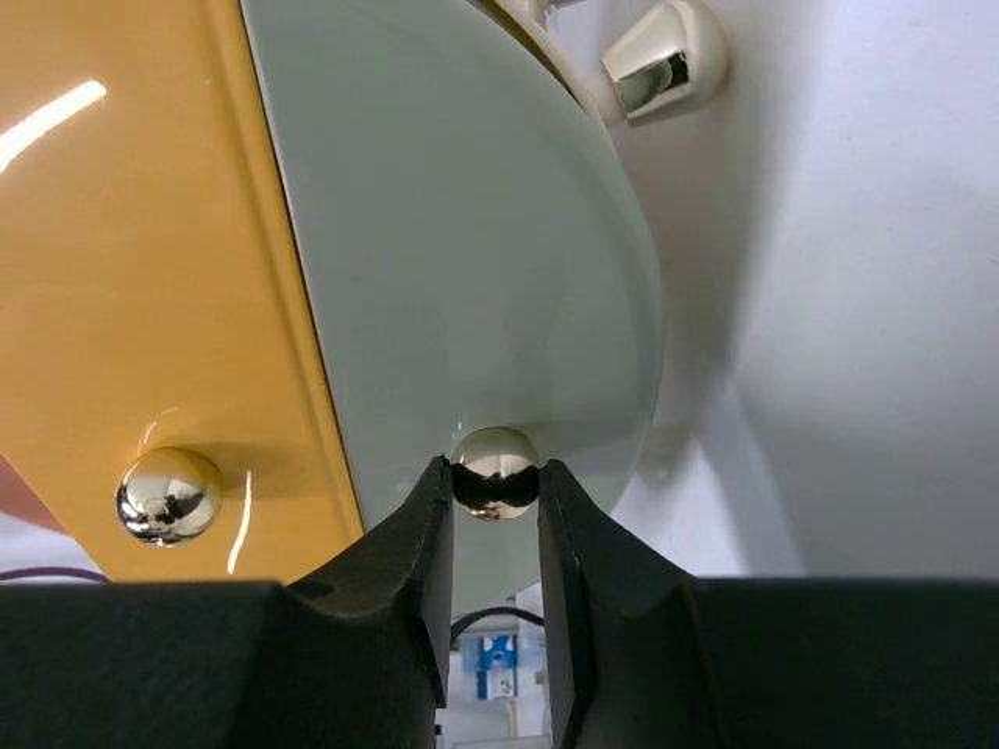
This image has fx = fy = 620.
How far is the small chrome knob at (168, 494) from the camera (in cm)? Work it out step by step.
Physical span ≈ 2.2 cm
Edge pixels: (168, 448), (168, 545)
Span in the image = 545 - 448 = 97 px
Distance from the camera = focal length · physical span / span in the image = 620 · 2.2 / 97 = 14.1 cm
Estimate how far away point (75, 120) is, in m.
0.092
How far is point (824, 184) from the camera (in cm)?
11.2
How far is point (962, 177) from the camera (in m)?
0.081
